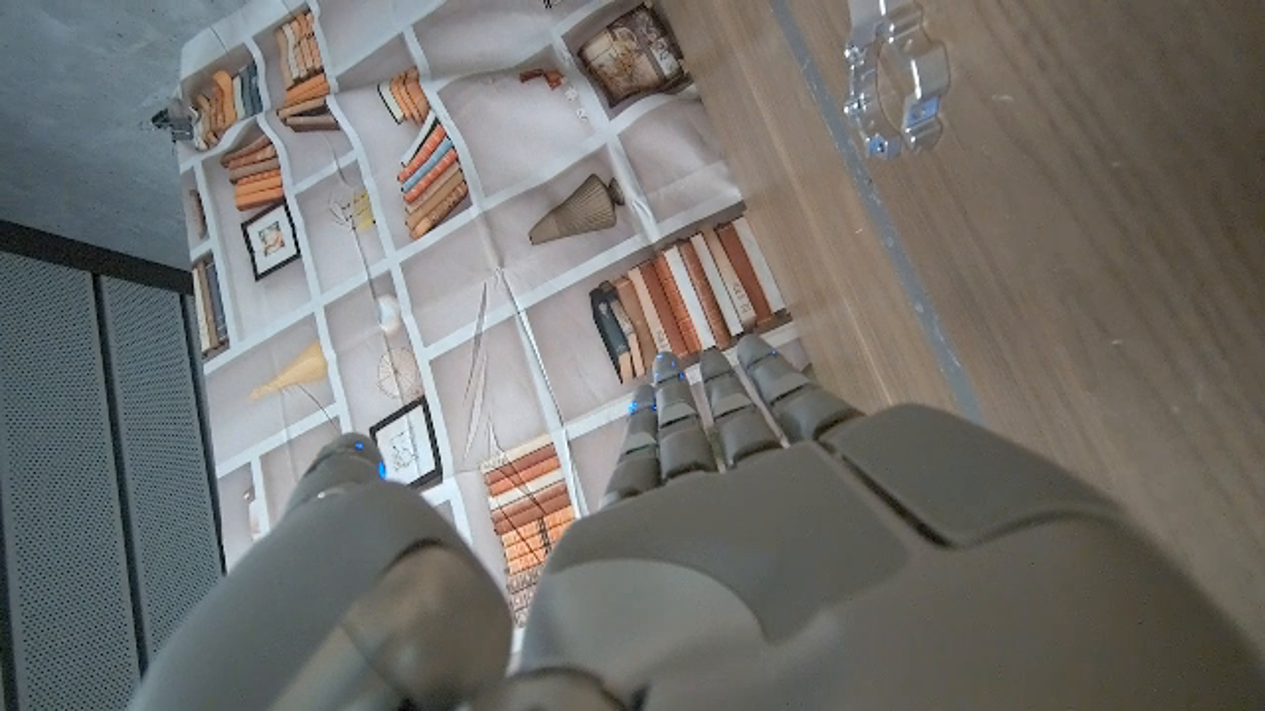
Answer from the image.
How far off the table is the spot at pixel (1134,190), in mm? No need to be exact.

0

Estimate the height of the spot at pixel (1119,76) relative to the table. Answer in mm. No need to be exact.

0

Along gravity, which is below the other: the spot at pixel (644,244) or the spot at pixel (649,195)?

spot at pixel (649,195)

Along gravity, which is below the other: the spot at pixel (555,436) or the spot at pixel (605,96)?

spot at pixel (605,96)

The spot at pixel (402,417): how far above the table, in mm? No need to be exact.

511

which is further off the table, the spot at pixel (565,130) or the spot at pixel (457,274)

spot at pixel (457,274)

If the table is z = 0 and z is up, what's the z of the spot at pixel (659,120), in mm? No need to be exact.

58

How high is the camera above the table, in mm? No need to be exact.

128

